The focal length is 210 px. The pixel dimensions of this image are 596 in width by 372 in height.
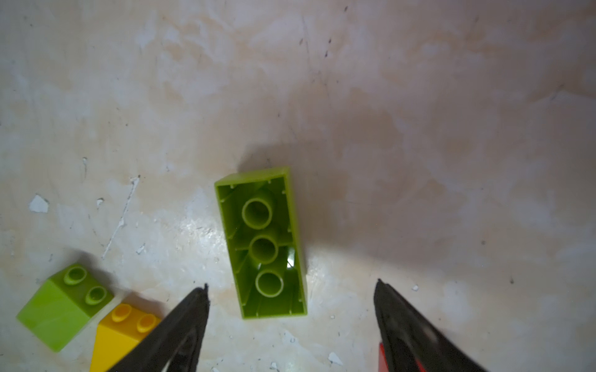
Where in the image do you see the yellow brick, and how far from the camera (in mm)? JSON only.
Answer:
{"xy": [126, 324], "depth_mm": 123}

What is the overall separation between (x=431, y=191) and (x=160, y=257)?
6.12 inches

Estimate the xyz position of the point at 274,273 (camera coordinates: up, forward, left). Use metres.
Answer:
(-0.041, 0.096, 0.007)

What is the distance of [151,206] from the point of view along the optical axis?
12.0 centimetres

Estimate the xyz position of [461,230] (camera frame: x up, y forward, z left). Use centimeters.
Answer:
(-2.5, 10.7, -8.8)

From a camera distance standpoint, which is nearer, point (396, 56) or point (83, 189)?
point (396, 56)

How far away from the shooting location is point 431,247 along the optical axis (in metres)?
0.11

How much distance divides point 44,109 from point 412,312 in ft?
0.66

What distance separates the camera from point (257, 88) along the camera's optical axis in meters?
0.10

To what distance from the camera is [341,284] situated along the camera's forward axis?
11.9 centimetres

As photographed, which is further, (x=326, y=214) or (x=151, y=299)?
(x=151, y=299)

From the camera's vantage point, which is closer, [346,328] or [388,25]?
[388,25]

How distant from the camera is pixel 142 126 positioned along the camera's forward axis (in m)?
0.11

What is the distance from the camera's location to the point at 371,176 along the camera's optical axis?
0.348ft

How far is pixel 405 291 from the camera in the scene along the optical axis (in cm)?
11.6

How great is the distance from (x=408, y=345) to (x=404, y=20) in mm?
124

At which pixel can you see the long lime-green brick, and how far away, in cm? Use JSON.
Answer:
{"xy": [261, 245], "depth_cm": 9.7}

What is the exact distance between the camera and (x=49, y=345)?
0.13m

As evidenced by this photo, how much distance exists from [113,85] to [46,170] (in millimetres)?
66
